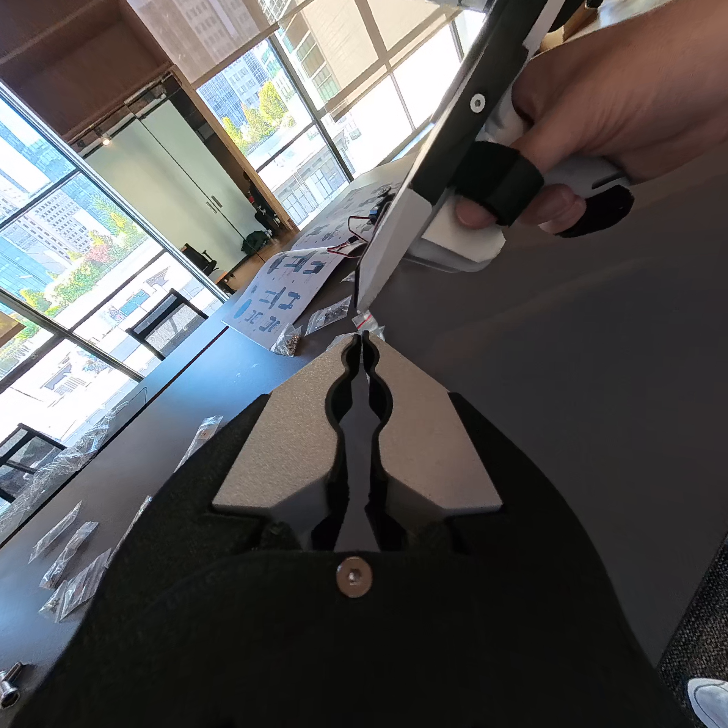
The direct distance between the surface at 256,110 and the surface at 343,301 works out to 3.895 m.
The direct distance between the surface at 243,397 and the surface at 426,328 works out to 0.215 m.
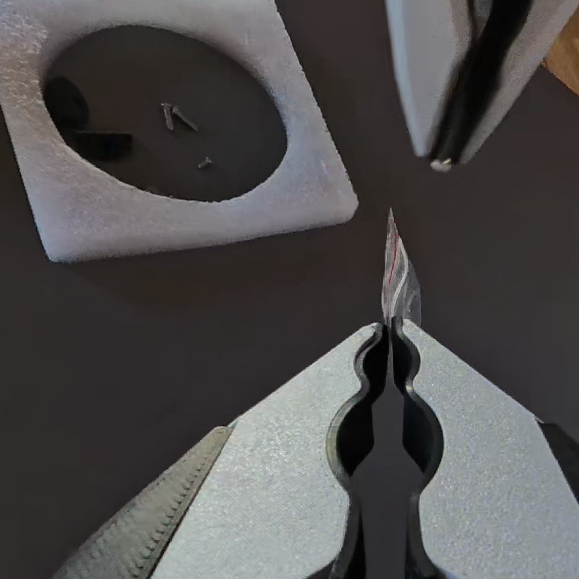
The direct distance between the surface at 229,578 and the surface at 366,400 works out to 0.044 m.
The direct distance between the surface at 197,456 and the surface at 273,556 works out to 0.026 m.
